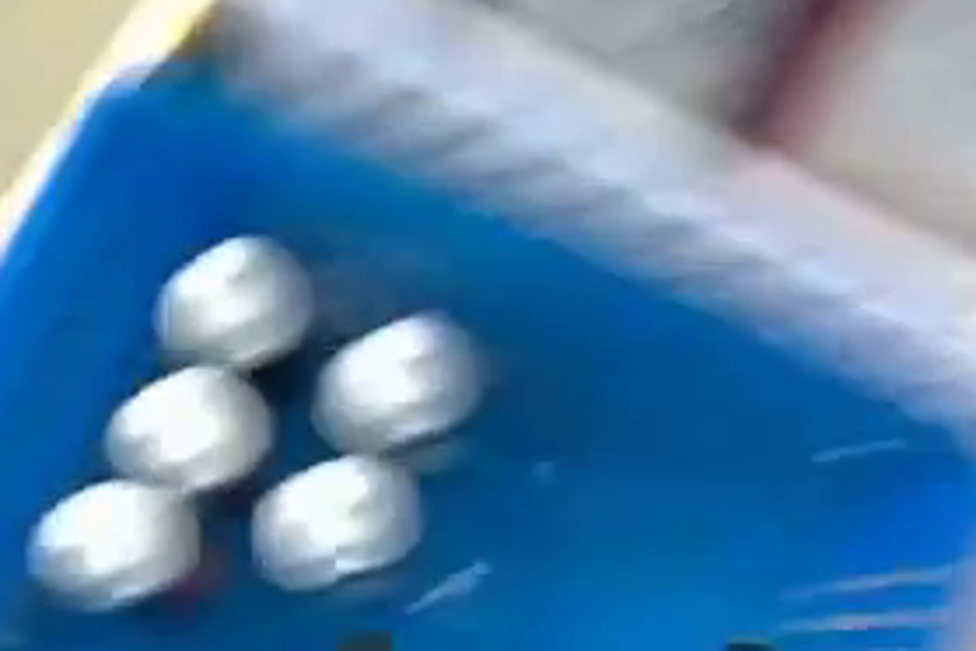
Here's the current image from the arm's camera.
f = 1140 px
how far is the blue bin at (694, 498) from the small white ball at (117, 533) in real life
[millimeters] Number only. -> 104
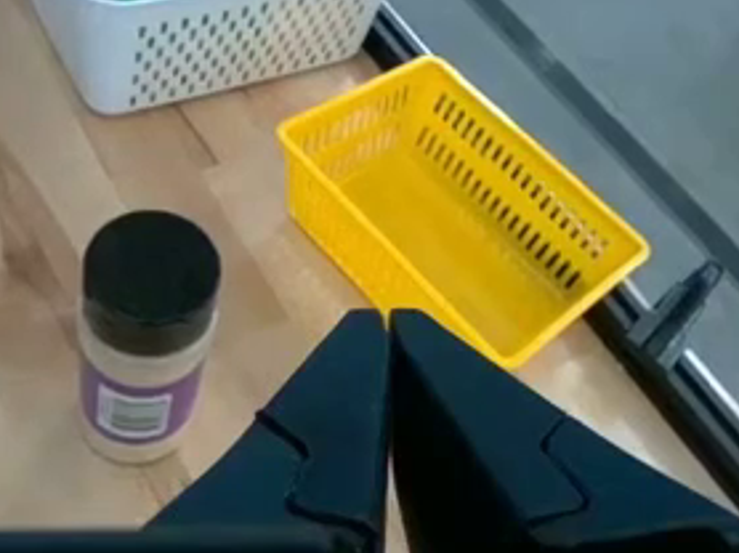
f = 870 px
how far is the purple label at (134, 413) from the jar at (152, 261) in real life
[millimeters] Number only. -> 70
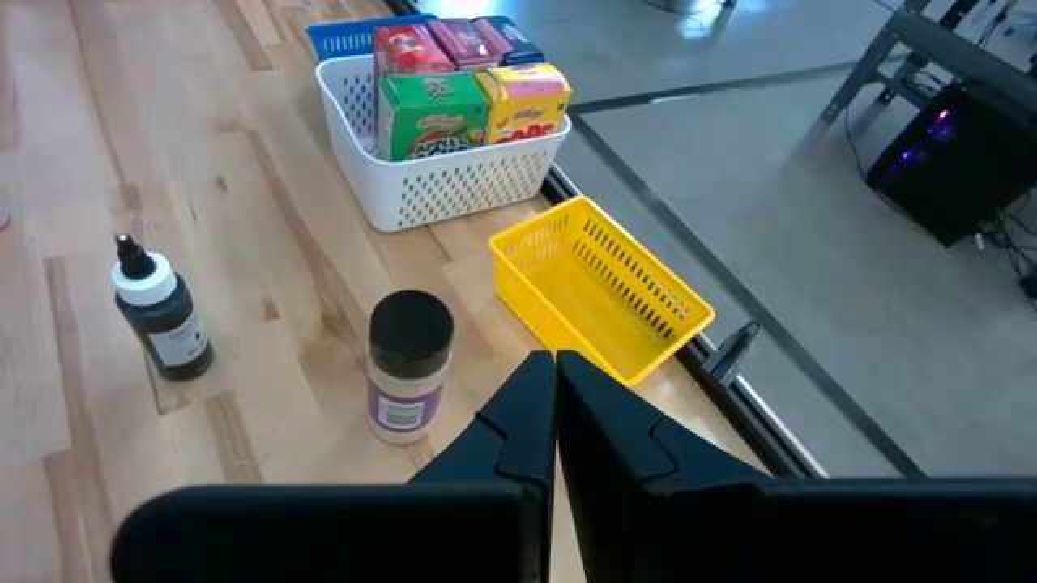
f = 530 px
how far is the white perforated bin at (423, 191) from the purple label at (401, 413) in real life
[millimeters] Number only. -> 187
